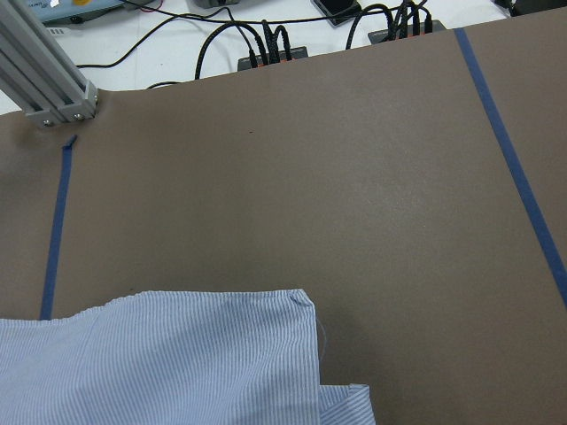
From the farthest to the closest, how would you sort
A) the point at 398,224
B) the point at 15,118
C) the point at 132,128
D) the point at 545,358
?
the point at 15,118, the point at 132,128, the point at 398,224, the point at 545,358

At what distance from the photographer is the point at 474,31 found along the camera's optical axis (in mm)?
402

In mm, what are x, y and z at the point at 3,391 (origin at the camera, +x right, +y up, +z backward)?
(-215, -138, -310)

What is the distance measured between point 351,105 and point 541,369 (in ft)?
0.845

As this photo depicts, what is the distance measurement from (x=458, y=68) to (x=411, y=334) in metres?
0.252

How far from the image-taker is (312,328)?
289 mm

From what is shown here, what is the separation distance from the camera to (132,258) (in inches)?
13.69

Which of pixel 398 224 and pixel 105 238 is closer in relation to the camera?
pixel 398 224

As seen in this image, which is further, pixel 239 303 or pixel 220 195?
pixel 220 195

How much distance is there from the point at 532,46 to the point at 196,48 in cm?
42.9

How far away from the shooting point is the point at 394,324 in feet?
0.969

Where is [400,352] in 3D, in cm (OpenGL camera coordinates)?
(8.1, -9.9, -28.7)

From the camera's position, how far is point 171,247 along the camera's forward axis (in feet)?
1.139

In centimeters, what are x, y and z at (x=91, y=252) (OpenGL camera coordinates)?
(-16.7, -3.6, -35.6)

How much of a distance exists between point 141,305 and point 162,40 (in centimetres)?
44.8

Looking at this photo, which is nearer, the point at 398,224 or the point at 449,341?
the point at 449,341

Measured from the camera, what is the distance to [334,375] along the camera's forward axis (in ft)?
0.940

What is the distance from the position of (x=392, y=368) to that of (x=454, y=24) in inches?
18.56

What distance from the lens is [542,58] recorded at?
37.7cm

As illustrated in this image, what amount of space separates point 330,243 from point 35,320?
24.8cm

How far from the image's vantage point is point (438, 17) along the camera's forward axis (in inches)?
21.93

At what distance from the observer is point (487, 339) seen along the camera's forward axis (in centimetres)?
28.3

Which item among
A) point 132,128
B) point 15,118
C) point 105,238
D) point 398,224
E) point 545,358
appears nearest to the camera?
point 545,358
